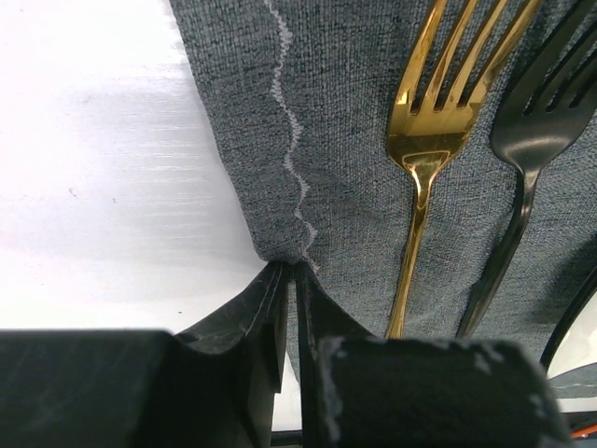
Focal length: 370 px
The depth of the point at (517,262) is 0.158 metres.
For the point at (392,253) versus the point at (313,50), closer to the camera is the point at (313,50).
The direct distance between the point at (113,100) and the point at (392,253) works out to 0.107 metres.
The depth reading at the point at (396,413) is 0.030 metres.
